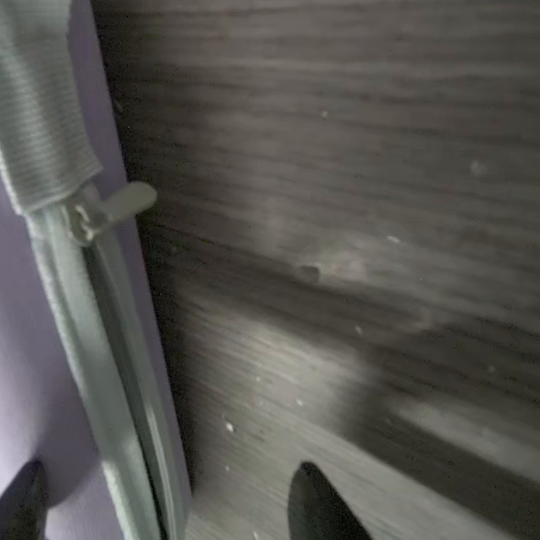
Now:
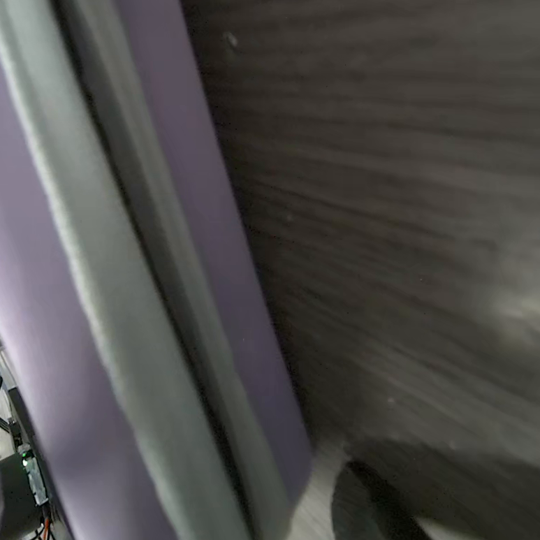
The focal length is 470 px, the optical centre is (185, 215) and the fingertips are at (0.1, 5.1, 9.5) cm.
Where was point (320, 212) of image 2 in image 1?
[199, 246]
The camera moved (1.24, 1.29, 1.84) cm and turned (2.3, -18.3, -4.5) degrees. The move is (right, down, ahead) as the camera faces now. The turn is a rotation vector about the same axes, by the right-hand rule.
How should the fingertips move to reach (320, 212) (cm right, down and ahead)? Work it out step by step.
Match in image 1: (199, 246)
Lens distortion: small
Without the rotation = (199, 246) rotated by (-2.3, 18.3, 4.5) degrees = (353, 275)
Parallax in y = 275 − 212 = 63 px
Pixels from centre = 275 − 215 = 60 px
Depth = (focal length × move down − pixels from centre × move ahead) ÷ parallax = (470 × 1.29 − 60 × 1.84) ÷ 63 = (606.3 − 110.4) ÷ 63 = 495.9 ÷ 63 = 7.9 cm
Right of the camera = (x − centre x) × depth ÷ focal length = (320 − 185) × 7.9 ÷ 470 = 2.3 cm
Down from the camera = (y − centre y) × depth ÷ focal length = (212 − 215) × 7.9 ÷ 470 = -0.1 cm
From the fingertips = (right, down, depth) − fingertips = (2.3, -0.1, 7.9) − (0.1, 5.1, 9.5) = (2.2, -5.2, -1.6) cm
Between the fingers? no
